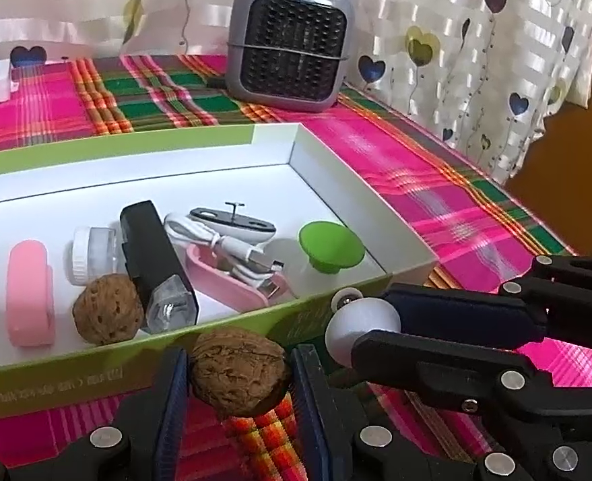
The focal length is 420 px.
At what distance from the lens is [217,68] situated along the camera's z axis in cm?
47.9

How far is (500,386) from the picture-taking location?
0.095m

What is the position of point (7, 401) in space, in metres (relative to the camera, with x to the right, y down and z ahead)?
(-0.101, 0.058, 0.112)

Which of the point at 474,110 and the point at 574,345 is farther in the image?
the point at 474,110

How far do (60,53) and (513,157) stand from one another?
935 millimetres

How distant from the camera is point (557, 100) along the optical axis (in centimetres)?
80.3

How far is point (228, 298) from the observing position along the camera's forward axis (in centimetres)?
18.9

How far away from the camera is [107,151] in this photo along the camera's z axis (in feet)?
0.745

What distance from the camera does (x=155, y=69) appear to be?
0.446 meters

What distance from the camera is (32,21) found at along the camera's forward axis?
0.358 metres

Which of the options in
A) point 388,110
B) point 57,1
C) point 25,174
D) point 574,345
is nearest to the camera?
point 25,174

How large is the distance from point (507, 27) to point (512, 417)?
0.892m

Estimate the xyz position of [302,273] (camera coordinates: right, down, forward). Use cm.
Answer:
(0.4, 1.8, 22.5)

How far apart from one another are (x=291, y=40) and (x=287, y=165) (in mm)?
144

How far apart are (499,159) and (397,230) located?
785 mm

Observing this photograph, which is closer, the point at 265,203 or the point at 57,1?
the point at 265,203

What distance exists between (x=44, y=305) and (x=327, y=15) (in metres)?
0.345

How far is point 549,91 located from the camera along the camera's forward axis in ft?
2.529

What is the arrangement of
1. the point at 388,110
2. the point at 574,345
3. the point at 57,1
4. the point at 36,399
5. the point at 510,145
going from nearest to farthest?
the point at 36,399 → the point at 574,345 → the point at 57,1 → the point at 388,110 → the point at 510,145

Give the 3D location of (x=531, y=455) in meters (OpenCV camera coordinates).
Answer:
(0.058, 0.050, 0.078)

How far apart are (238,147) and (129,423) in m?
0.225

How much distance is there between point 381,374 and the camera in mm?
120

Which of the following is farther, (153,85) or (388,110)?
(388,110)
